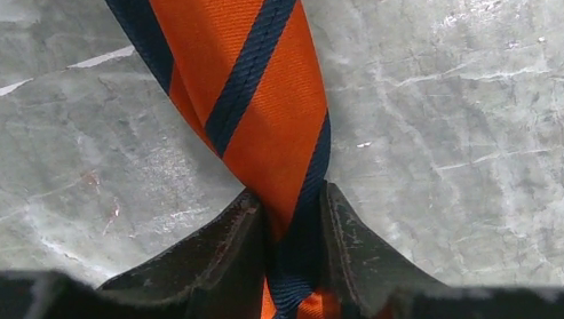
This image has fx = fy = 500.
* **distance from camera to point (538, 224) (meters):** 0.17
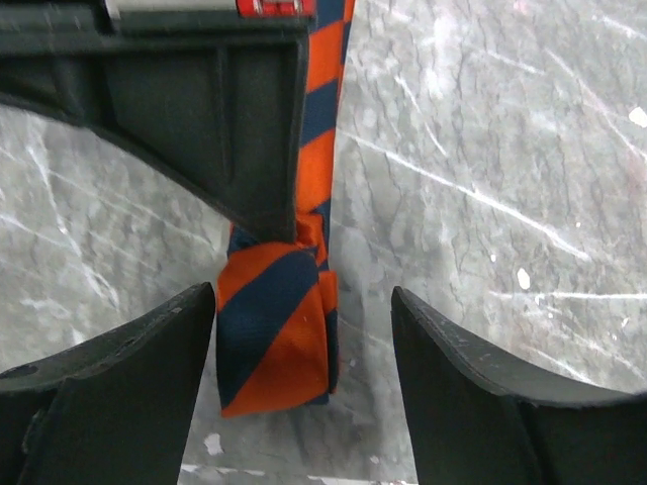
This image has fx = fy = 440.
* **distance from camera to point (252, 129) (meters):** 0.14
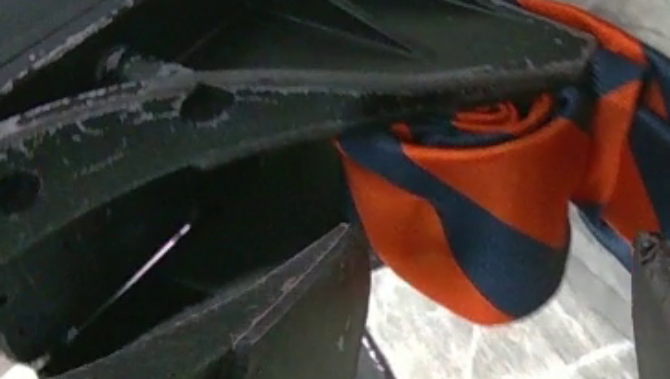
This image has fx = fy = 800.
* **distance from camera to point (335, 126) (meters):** 0.16
